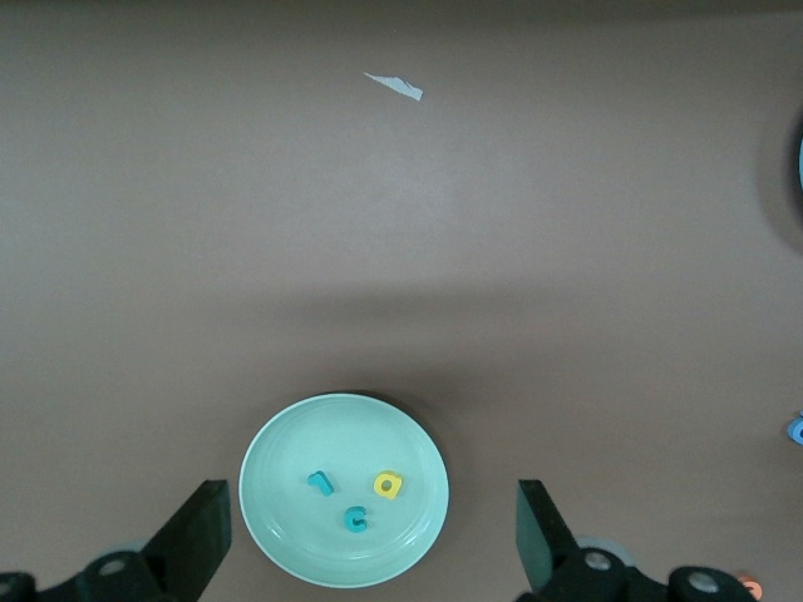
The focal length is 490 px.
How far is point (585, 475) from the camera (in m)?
0.481
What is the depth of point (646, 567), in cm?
49.6
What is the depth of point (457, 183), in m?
0.443
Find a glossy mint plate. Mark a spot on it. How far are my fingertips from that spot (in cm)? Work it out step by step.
Where the fingertips would meet: at (374, 489), depth: about 16.4 cm
Glossy mint plate: at (344, 483), depth: about 47.8 cm
Forward = object depth - fingertip depth = 47.8 - 16.4 = 31.4 cm
Right of the fingertips: about -5.0 cm
Down from the fingertips: about 11.2 cm
Total distance = sqrt(forward^2 + right^2 + down^2) = sqrt(31.4^2 + (-5.0)^2 + 11.2^2) = 33.7 cm
